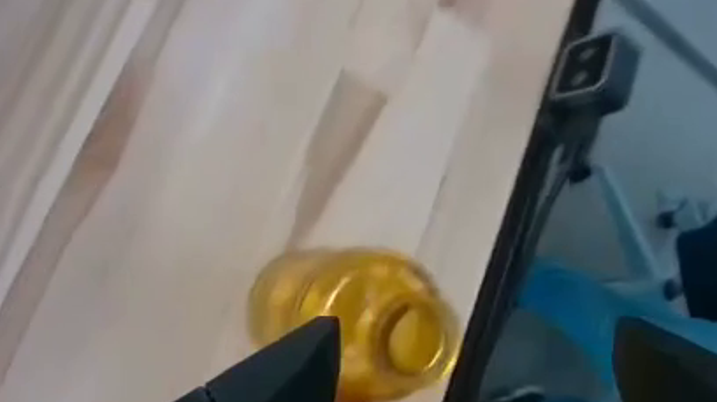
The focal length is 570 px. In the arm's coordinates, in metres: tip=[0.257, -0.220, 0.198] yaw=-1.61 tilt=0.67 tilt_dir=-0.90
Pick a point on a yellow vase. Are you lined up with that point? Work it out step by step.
Yellow vase: pixel (361, 285)
Going straight down, the gripper lands at: (240, 305)
Gap right in the picture ≈ 0.026 m
Gap up in the picture ≈ 0.011 m
Picture right, in the arm's axes = (cos(yaw), sin(yaw)) = (cos(-1.61), sin(-1.61)) = (-0.039, -0.999)
Picture up, in the arm's axes = (-sin(yaw), cos(yaw)) = (0.999, -0.039)
Move = gap right × picture right + gap up × picture up = 0.026 × (-0.039, -0.999) + 0.011 × (0.999, -0.039) = (0.010, -0.026) m
Target = tip + move = (0.257, -0.220) + (0.010, -0.026) = (0.267, -0.246) m
Length of the move = √(0.010² + (-0.026)²) = 0.028 m
Lined up (within 0.02 m)? 0.028 ≥ 0.02, so no
